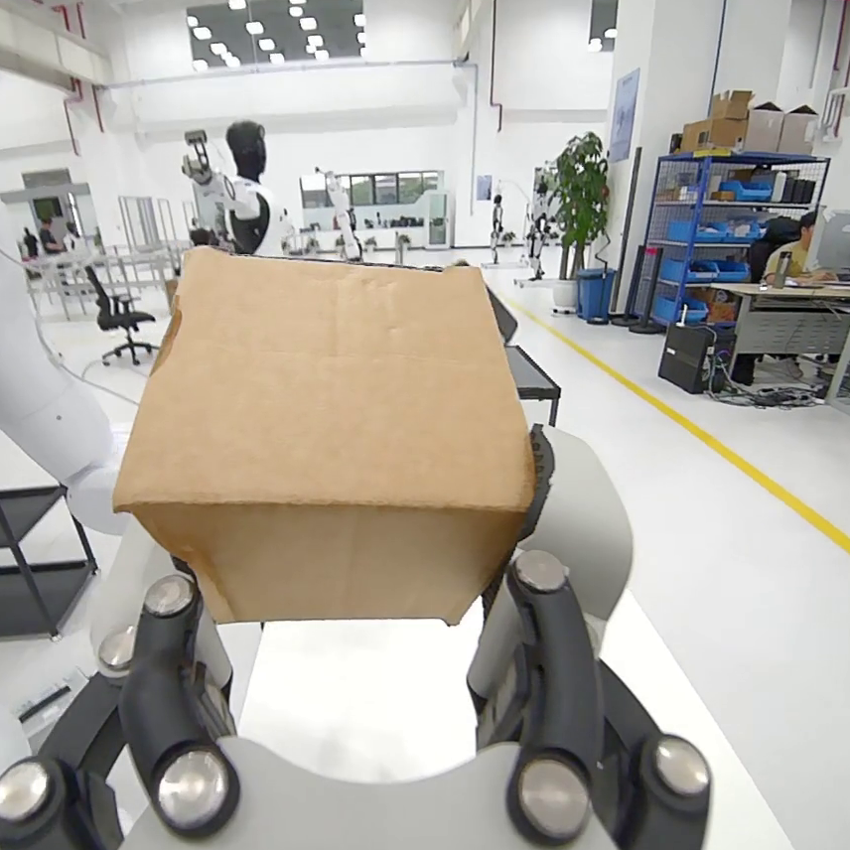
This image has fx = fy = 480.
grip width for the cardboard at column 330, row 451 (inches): 3.1
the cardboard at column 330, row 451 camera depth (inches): 3.6
